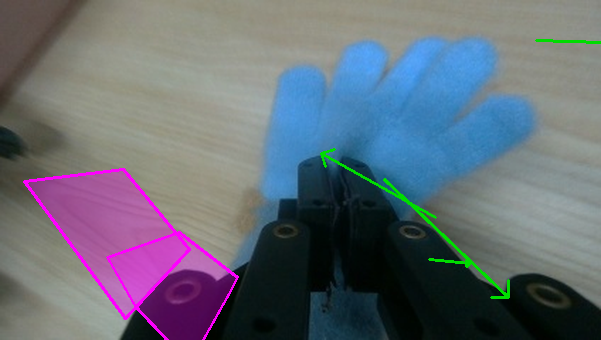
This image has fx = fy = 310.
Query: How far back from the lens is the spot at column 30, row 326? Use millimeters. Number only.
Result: 152
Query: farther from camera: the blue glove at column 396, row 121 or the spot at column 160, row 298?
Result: blue glove at column 396, row 121
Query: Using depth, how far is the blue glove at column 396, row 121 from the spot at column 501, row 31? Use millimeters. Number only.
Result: 77
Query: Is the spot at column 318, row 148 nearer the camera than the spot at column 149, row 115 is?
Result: yes
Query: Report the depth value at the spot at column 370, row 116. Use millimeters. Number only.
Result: 145
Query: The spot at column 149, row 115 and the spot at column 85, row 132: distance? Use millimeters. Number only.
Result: 44
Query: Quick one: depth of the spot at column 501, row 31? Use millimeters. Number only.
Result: 156
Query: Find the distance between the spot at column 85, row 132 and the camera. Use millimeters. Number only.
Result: 189
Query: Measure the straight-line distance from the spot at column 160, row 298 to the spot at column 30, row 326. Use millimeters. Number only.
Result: 155
